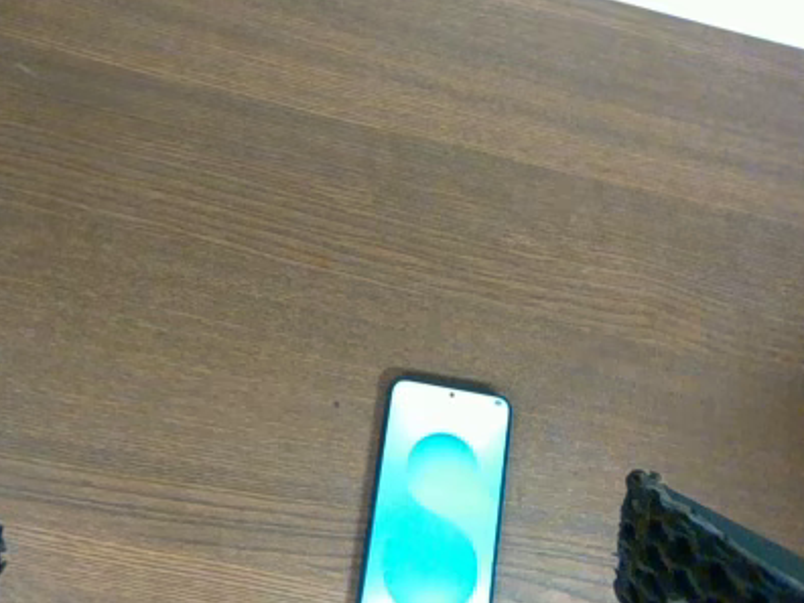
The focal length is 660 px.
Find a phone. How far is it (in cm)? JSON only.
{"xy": [439, 478], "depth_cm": 38.2}
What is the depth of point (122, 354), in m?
0.385
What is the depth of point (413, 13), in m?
0.462
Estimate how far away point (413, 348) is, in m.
0.407
